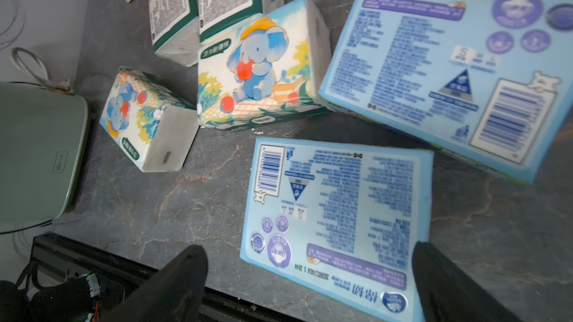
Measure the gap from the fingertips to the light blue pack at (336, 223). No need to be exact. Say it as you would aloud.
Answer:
six centimetres
